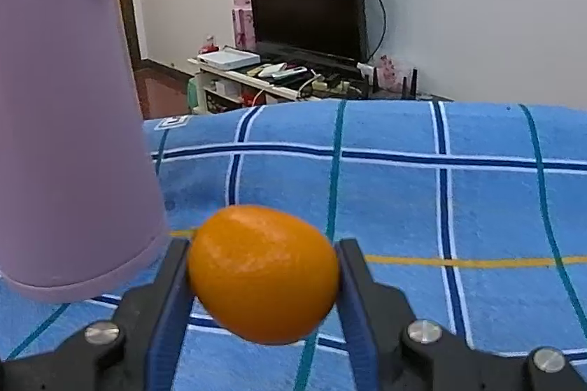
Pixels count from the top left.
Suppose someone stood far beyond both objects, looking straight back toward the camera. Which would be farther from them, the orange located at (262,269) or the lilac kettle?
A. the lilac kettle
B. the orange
B
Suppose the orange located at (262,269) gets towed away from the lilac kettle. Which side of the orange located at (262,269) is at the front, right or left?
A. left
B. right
B
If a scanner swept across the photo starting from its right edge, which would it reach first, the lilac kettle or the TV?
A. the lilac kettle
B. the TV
B
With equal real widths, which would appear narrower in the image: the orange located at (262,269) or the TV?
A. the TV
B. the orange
A
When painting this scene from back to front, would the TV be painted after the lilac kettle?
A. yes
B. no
B
